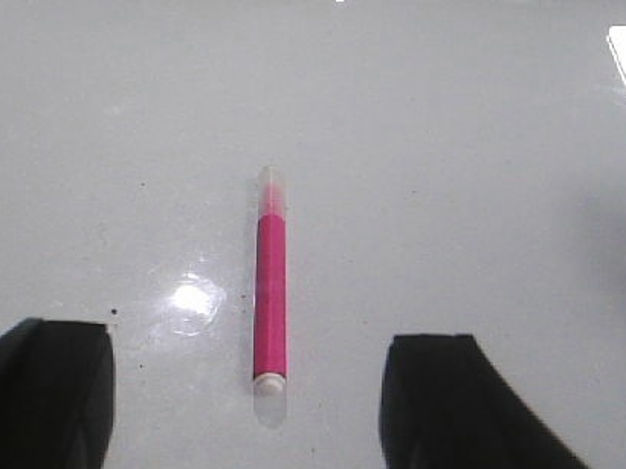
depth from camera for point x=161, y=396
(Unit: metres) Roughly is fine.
0.35
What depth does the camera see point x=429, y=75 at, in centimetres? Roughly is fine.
50
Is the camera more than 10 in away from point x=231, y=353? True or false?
True
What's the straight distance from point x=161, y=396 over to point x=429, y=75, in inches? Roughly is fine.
11
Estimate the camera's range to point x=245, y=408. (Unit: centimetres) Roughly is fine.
35
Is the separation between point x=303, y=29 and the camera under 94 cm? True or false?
True
